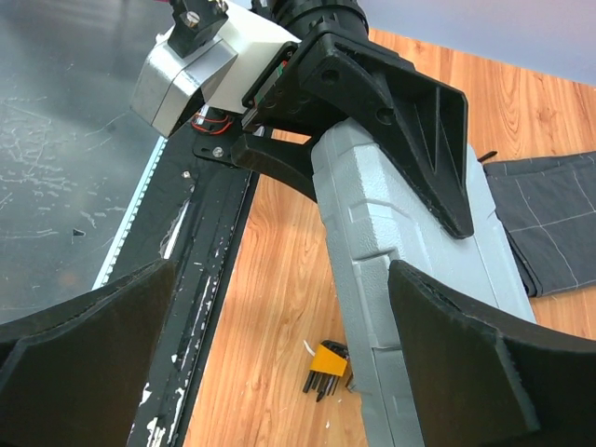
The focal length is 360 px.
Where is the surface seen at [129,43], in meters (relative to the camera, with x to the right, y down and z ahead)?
(-0.251, -0.270, 0.545)

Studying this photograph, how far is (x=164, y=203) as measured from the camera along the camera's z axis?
1.456 ft

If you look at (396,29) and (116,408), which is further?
(396,29)

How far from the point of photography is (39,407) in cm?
7.2

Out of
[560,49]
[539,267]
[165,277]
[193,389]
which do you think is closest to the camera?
[165,277]

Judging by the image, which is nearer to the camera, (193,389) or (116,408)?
(116,408)

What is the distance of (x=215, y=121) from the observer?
0.492 meters

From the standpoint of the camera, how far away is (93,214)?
42.7cm

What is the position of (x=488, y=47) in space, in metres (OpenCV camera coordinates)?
(0.358, -0.320, 0.663)

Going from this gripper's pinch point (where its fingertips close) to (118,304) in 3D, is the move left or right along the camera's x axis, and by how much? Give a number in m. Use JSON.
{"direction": "left", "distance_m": 0.045}

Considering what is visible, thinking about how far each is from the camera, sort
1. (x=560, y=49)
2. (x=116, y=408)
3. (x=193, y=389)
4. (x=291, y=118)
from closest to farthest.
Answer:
1. (x=116, y=408)
2. (x=291, y=118)
3. (x=193, y=389)
4. (x=560, y=49)

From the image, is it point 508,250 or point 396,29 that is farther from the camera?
point 396,29

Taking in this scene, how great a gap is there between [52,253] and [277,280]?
25.5 centimetres

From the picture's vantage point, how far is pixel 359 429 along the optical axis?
0.371 metres

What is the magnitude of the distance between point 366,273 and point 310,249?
0.278 meters

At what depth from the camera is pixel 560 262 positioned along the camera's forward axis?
0.459 meters

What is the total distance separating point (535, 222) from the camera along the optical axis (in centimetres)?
48.4

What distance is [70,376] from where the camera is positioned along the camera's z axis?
0.269 feet

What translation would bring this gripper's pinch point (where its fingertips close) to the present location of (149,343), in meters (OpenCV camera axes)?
(-0.045, 0.023, -0.023)

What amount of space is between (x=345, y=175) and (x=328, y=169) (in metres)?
0.014

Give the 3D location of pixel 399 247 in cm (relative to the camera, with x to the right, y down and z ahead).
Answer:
(4.8, 1.2, 16.5)

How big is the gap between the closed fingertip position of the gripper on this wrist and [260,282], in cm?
28.0

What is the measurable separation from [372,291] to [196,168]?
35.9 cm

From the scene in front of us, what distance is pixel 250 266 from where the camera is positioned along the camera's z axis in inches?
16.86

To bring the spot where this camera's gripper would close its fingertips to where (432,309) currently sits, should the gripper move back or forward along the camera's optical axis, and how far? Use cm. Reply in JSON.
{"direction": "back", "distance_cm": 4.6}

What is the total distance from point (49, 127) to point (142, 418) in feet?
1.238

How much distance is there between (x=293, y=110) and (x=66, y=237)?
0.349 metres
